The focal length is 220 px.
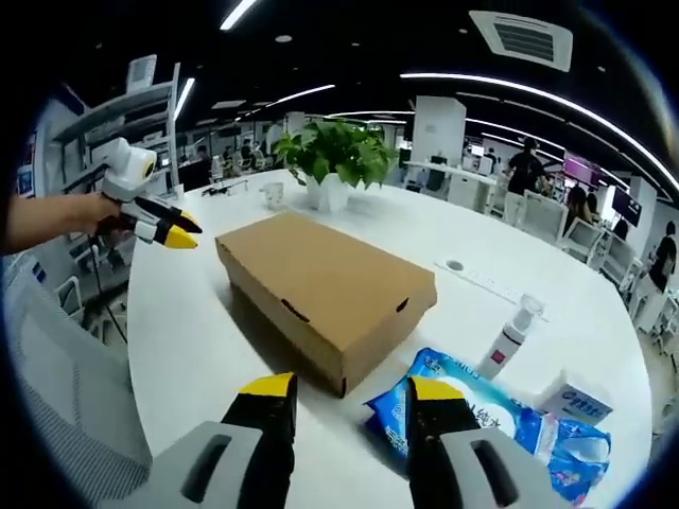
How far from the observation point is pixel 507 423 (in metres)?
0.139

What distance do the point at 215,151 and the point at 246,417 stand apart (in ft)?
22.238

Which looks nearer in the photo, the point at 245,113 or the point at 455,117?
the point at 455,117

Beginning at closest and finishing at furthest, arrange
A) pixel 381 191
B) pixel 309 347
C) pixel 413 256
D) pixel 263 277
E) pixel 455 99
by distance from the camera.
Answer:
pixel 309 347 → pixel 263 277 → pixel 413 256 → pixel 381 191 → pixel 455 99

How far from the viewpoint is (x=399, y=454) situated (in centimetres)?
13.7

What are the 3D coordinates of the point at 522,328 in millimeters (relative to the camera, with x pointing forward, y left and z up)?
(166, -167, -54)

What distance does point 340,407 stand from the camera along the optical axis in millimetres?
200

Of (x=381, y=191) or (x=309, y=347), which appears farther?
(x=381, y=191)

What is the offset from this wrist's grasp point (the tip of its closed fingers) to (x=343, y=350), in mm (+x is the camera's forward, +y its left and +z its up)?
(28, 16, -1)

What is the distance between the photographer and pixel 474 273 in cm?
43.1

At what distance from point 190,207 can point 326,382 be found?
1008 mm

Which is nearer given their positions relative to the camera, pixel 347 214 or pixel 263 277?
pixel 263 277

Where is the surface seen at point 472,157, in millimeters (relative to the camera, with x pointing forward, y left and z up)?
(4368, -3001, 2808)

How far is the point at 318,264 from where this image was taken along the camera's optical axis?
0.252 m

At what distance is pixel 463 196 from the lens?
2.669m

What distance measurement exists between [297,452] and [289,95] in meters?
6.491

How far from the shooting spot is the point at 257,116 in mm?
4779

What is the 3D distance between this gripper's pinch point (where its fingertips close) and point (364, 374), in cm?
10.4

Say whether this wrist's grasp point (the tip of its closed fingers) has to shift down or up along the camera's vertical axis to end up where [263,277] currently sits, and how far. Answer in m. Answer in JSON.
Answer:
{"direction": "up", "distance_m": 0.050}

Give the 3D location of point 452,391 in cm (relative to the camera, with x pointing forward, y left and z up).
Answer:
(8.3, -4.6, -5.4)

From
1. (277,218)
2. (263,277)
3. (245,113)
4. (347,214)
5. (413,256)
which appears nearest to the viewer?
(263,277)

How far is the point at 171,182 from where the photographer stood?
4.938ft

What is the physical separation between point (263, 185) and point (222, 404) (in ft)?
3.852

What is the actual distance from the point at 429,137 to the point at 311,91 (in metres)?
3.165

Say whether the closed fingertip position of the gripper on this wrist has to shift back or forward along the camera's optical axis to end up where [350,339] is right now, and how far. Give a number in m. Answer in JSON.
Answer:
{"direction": "forward", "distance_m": 0.037}

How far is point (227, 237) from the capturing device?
312 millimetres

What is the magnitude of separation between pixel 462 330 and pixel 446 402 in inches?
9.95
